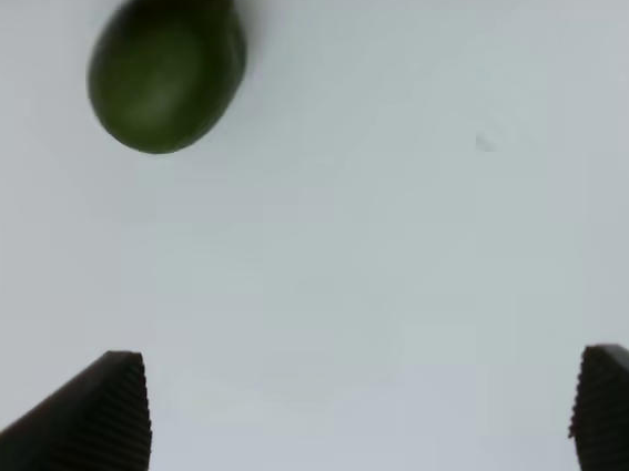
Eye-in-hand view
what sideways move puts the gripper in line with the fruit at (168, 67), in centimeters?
left: 6.3
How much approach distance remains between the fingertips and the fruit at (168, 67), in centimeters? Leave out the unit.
13.7
